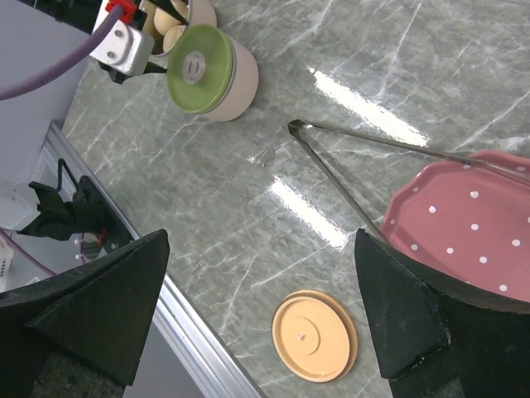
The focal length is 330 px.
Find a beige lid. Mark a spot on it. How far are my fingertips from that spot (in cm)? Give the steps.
Where the fingertips would meet: at (259, 237), depth ≈ 14.9 cm
Beige lid: at (313, 331), depth ≈ 40.4 cm
Forward = object depth − fingertip depth = 40.4 − 14.9 = 25.5 cm
Right of the fingertips ≈ 5.8 cm
Down from the fingertips ≈ 14.8 cm
Distance = √(forward² + right² + down²) = √(25.5² + 5.8² + 14.8²) = 30.0 cm
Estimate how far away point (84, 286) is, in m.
0.084
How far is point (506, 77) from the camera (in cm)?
31.3
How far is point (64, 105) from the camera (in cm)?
76.0
